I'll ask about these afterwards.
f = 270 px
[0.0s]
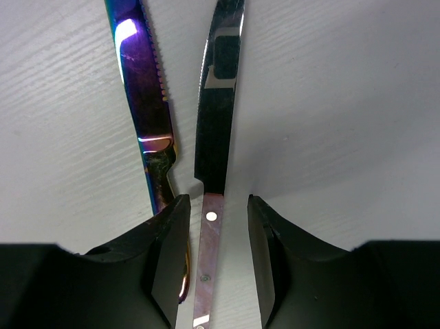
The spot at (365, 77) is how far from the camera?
127 mm
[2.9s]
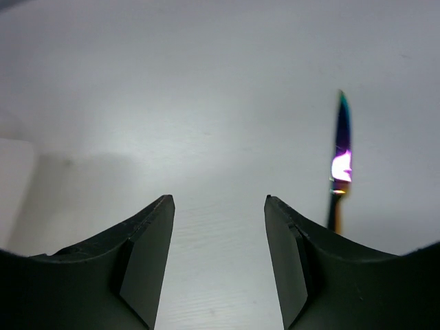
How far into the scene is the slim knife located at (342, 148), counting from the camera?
307 mm
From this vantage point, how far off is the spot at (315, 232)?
90 mm
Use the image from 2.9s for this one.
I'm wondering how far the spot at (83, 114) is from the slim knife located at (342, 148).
356 mm
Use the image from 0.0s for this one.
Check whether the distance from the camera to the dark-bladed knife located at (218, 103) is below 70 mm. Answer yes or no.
no
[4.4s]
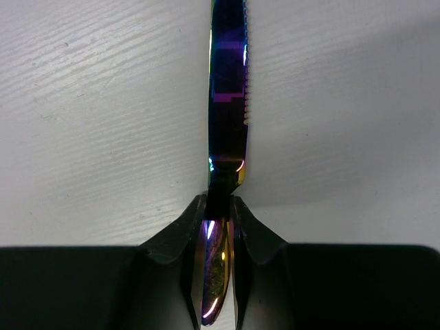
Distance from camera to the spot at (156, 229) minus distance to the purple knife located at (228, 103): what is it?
28 mm
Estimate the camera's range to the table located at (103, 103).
135 mm
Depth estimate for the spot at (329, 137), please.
135 mm
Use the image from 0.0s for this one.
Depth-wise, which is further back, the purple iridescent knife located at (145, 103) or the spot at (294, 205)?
the spot at (294, 205)
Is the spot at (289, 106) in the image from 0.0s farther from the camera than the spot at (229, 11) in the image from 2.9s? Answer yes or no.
no
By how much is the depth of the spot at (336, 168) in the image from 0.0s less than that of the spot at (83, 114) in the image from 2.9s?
253 mm
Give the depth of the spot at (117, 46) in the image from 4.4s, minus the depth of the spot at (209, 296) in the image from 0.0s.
-51 mm
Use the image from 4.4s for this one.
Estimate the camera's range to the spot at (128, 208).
153 mm
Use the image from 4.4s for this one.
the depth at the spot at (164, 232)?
92 mm
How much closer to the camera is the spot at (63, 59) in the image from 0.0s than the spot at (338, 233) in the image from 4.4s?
25 mm
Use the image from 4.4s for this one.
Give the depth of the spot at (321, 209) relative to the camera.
149 mm
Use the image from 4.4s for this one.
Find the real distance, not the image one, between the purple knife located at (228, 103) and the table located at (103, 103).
63 mm
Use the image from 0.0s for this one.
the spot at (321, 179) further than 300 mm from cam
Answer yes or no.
no
